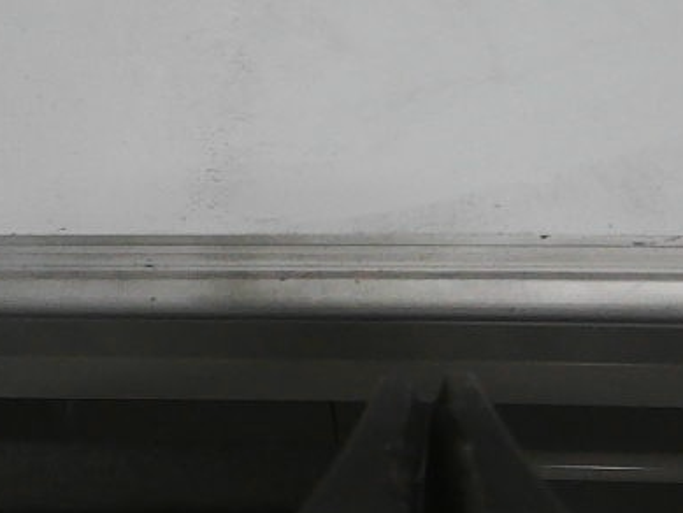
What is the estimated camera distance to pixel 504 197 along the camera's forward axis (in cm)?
20.4

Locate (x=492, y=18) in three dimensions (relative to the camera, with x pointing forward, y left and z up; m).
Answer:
(0.206, -0.037, 0.058)

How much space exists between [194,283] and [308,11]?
2.83 inches

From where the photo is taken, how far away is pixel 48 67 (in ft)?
0.72

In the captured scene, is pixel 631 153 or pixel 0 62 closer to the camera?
pixel 631 153

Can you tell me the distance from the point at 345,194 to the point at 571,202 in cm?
5.4

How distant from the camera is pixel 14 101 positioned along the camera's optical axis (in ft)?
0.73

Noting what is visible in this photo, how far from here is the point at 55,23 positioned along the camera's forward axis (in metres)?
0.22

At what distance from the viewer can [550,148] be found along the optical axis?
0.20 m

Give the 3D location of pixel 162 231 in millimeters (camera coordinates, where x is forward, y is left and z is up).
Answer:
(216, 43, 6)

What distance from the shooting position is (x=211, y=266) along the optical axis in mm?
213

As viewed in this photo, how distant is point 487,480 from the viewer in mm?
85

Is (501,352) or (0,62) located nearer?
(501,352)

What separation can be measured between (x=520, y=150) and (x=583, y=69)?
0.082ft

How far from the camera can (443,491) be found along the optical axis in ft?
0.31

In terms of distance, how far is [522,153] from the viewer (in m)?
0.20

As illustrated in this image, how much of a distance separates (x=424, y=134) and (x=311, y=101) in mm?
29

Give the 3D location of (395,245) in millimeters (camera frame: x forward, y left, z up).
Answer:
(208, -13, 3)

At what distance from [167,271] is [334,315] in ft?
0.14
